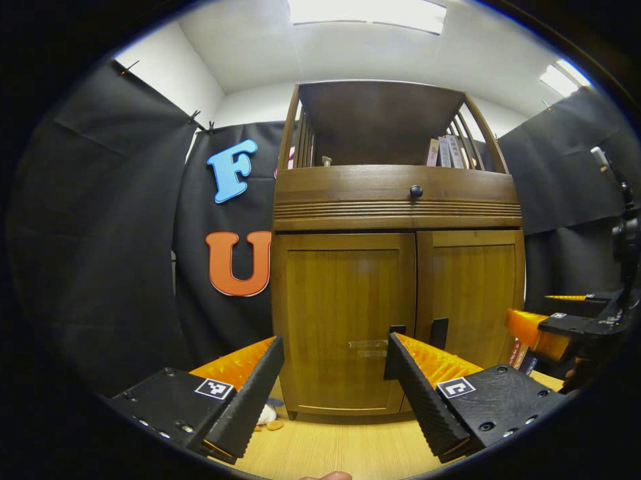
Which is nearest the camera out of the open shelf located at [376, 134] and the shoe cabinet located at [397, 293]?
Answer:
the shoe cabinet
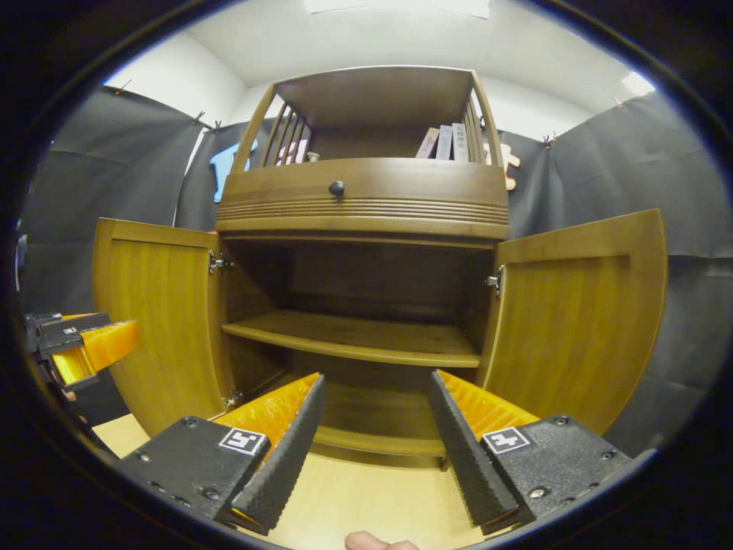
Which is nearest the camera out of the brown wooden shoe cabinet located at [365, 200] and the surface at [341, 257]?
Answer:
the brown wooden shoe cabinet located at [365, 200]
